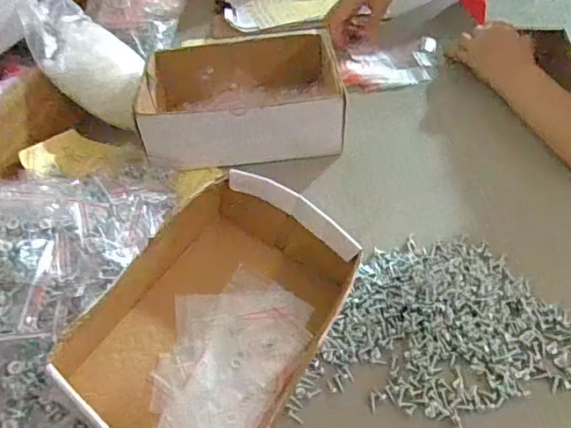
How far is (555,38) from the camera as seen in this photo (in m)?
0.979

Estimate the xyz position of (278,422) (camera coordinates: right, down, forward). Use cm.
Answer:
(-0.6, 16.9, 41.4)

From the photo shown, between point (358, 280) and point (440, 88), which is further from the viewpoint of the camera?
point (440, 88)

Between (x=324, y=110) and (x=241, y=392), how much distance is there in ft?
1.175

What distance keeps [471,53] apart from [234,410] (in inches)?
23.73

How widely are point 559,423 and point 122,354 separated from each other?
13.95 inches

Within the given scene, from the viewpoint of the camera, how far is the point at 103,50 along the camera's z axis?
0.703 m

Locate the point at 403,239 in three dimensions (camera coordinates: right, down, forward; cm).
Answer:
(12.6, 2.8, 54.5)

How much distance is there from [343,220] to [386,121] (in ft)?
0.670

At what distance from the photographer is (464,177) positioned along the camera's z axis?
0.612 metres

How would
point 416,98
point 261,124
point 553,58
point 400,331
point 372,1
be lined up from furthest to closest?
point 553,58
point 372,1
point 416,98
point 261,124
point 400,331

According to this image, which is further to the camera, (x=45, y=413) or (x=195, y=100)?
(x=195, y=100)

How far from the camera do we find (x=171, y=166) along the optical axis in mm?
661

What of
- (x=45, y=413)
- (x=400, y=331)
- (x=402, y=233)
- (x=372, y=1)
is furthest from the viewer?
(x=372, y=1)

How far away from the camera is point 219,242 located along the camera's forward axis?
51.1cm

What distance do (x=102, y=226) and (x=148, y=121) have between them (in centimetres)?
18.1

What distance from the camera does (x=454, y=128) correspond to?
0.675 metres

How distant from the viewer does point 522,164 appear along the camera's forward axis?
0.607m

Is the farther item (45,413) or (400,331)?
(400,331)

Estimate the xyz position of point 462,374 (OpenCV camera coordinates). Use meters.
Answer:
(0.149, 0.136, 0.430)

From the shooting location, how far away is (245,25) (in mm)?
954

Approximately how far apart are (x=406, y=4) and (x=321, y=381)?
2.697 ft

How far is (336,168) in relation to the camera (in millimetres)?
637
